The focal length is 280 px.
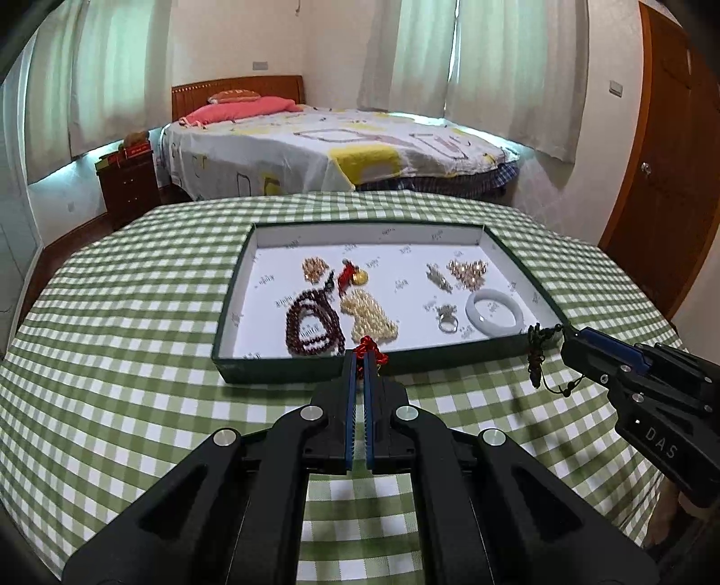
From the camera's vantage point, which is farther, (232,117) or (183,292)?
(232,117)

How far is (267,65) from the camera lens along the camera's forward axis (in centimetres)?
189.9

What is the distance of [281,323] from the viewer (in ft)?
0.81

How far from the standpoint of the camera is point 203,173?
3.385ft

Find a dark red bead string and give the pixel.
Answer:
(313, 324)

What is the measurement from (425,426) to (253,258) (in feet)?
0.99

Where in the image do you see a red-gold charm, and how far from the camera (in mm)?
(353, 277), 297 mm

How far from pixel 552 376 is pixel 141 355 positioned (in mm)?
396

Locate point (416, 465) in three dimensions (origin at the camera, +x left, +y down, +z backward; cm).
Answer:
(-1.5, 4.6, -6.1)

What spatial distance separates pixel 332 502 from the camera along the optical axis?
134mm

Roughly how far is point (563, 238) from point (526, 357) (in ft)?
1.39

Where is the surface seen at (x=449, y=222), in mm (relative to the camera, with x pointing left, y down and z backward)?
(-125, -95, -367)

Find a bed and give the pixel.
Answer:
(338,149)

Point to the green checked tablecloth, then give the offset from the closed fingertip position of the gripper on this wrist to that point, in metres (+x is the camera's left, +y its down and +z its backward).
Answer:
(135, 360), offset (0.211, 0.031, -0.060)

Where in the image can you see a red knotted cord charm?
(370,349)

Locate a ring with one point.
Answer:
(448,322)

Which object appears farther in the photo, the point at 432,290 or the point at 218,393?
the point at 432,290

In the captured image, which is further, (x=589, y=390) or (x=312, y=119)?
(x=312, y=119)

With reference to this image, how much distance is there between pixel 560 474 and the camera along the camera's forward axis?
13.8cm

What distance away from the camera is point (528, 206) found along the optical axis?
4.845ft

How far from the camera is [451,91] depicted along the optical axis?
1408 millimetres

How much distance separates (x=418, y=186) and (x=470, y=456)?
81.4 centimetres

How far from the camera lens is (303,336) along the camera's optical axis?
23.7 centimetres
